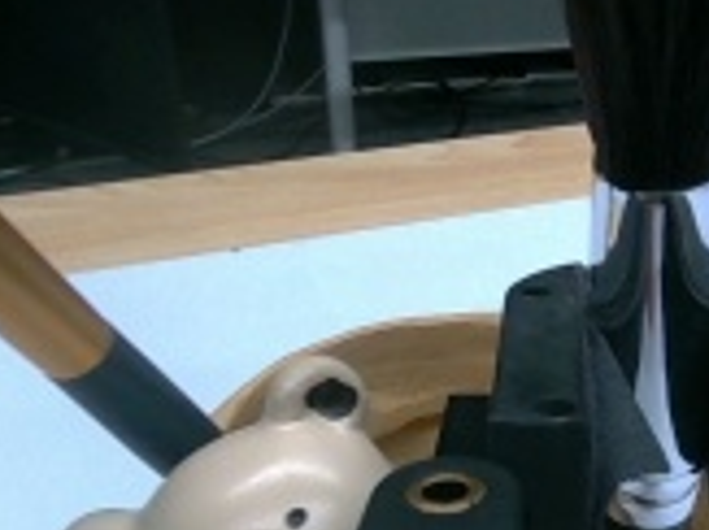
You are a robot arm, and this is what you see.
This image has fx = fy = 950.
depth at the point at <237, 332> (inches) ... 11.2
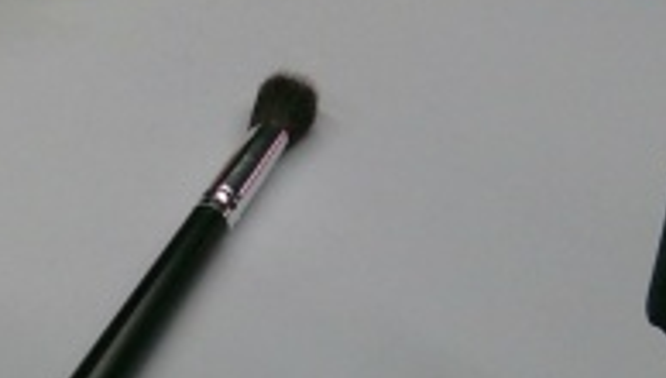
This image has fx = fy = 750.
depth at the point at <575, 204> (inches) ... 9.6
